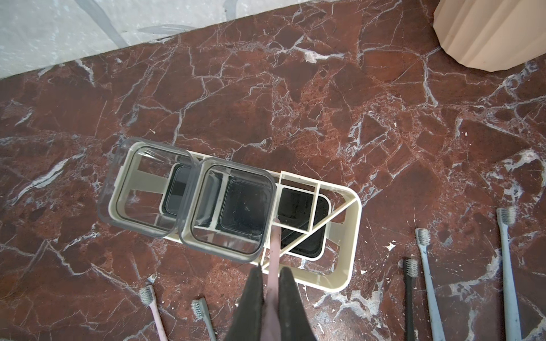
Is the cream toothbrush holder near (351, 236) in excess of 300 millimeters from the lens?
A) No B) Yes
A
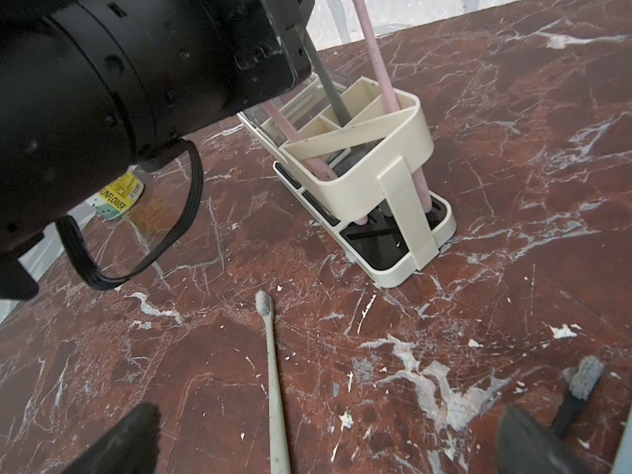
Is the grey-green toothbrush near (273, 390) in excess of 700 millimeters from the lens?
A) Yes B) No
B
